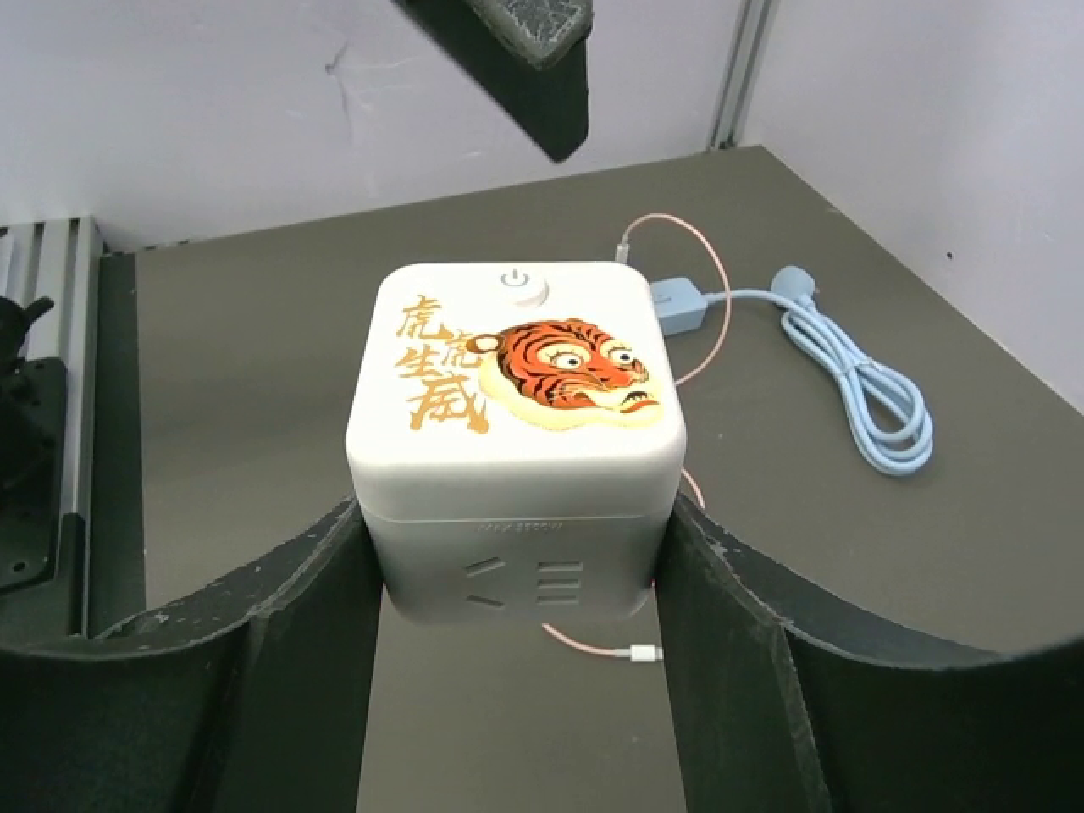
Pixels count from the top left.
Suppose the image were accidentally flipped horizontally. Would the plug then show up to the right or left of the cube at [517, 424]?
Left
Compared with the plug, does the cube at [517, 424] have more room between it and the photo's bottom edge?
No
If I tell someone to run a cable straight from the camera to one object, which needs less cable, the plug or the cube at [517, 424]?
The cube
Suppose the picture is reflected across a vertical line. Would the plug then sit to the left or right of the cube at [517, 424]?
Left
If the photo is revealed on screen with an upward wipe, which of the plug or the cube at [517, 424] shows up first?
The cube
